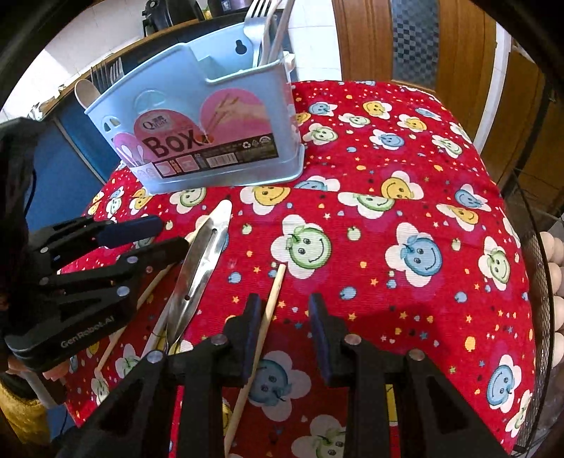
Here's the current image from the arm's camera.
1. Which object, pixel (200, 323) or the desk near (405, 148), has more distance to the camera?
The desk near (405, 148).
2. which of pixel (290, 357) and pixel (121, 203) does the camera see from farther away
Pixel (121, 203).
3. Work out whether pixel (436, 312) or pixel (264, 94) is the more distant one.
Pixel (264, 94).
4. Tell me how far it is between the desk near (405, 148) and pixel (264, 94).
15.2 cm.
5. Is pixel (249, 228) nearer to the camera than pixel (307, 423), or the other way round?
Pixel (307, 423).
